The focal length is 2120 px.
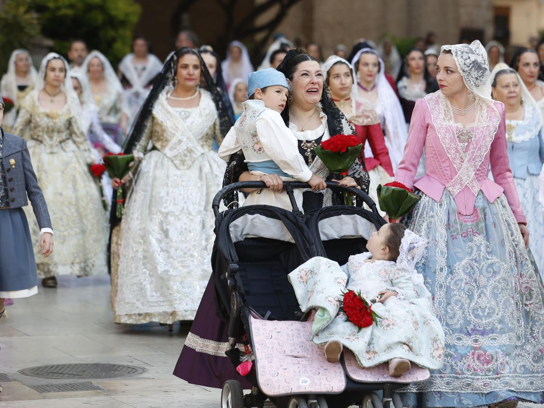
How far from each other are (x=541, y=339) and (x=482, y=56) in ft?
5.26

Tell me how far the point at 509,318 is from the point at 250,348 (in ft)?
4.76

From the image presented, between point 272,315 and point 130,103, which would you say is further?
point 130,103

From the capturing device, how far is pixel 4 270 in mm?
12843

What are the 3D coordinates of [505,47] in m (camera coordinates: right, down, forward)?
(8.47, -5.69, 76.81)

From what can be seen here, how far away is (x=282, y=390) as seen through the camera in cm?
977

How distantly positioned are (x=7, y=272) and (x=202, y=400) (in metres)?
1.56

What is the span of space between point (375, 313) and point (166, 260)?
6.95 m

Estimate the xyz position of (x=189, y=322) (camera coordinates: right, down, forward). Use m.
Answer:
(-0.66, 0.96, 17.10)

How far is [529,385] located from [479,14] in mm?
50802

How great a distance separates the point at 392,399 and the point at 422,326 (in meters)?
0.39

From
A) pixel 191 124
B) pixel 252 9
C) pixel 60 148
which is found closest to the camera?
pixel 191 124

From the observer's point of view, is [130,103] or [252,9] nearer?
[130,103]

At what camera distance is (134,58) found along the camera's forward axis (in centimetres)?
3280

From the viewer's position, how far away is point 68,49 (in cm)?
3670

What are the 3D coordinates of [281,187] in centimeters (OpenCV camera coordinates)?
(5, -9, 1115)

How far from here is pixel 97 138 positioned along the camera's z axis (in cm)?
2315

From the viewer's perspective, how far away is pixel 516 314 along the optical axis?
11.1 meters

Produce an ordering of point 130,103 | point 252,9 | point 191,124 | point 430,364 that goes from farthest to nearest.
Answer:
point 252,9
point 130,103
point 191,124
point 430,364

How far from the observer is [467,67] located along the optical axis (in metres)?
11.5

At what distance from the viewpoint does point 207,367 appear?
11.6 meters

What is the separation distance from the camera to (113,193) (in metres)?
17.2
